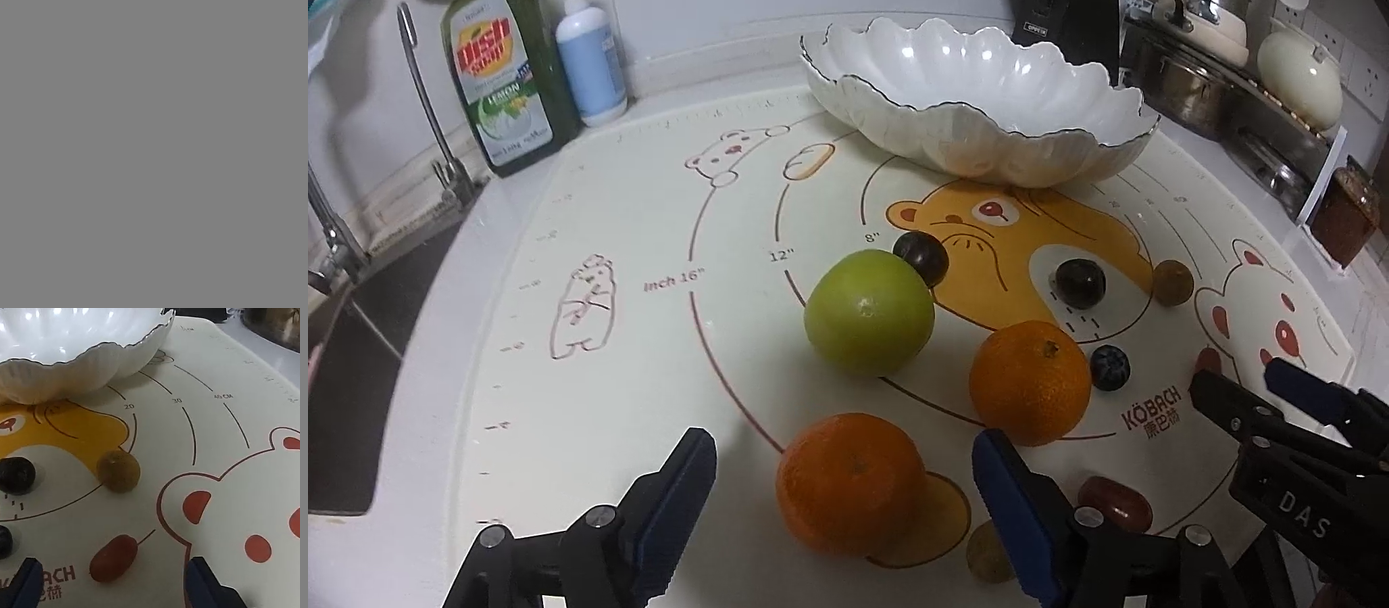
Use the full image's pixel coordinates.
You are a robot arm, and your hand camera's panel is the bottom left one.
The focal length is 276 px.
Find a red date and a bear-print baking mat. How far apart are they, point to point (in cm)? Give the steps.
Red date: at (113, 557), depth: about 15.0 cm
Bear-print baking mat: at (289, 584), depth: about 13.7 cm
Difference across the image: about 11.0 cm
Depth difference = 15.0 - 13.7 = 1.3 cm
Straight-line distance = sqrt(difference across the image^2 + depth difference^2) = sqrt(11.0^2 + 1.3^2) = 11.1 cm
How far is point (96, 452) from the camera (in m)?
0.207
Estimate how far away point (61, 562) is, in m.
0.151
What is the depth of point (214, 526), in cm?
16.5
